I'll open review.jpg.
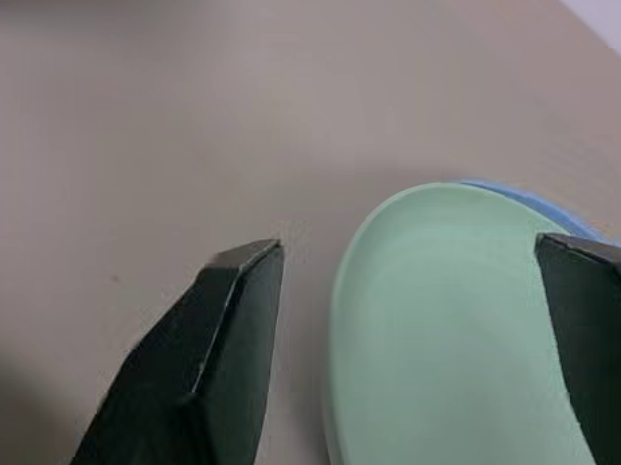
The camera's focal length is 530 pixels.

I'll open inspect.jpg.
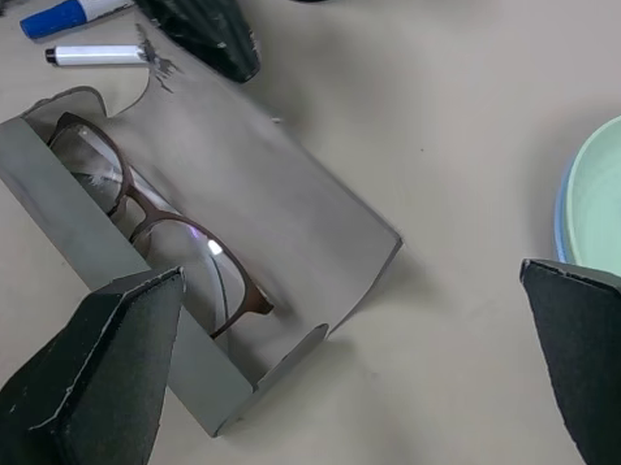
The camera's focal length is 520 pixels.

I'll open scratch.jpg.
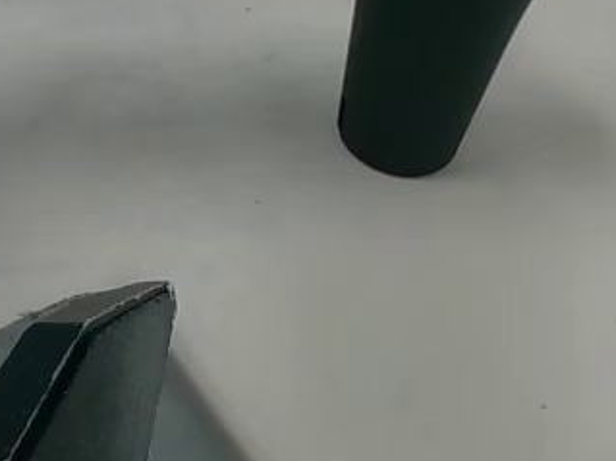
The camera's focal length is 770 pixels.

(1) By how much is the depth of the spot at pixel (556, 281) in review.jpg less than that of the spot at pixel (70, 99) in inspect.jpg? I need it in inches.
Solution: 5.3in.
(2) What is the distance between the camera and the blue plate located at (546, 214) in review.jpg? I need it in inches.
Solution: 9.8in.
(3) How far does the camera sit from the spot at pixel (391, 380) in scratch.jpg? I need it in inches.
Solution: 10.8in.
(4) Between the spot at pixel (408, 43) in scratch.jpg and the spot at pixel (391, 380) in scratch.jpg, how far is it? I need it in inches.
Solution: 5.2in.
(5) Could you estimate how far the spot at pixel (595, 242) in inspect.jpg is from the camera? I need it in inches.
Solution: 9.5in.
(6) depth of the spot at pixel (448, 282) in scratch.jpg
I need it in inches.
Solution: 12.1in.
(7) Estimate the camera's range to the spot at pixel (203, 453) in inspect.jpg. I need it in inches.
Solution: 7.2in.
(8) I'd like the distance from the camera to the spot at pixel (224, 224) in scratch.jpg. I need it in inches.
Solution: 12.3in.
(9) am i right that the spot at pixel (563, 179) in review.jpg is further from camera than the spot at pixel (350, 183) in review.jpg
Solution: Yes.
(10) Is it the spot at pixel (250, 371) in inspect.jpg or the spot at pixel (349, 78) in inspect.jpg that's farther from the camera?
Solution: The spot at pixel (349, 78) in inspect.jpg.
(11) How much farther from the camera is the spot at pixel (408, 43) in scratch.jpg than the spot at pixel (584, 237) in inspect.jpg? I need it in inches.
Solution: 2.3in.
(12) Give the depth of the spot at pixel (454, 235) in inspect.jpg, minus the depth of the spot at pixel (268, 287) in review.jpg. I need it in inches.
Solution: 6.1in.
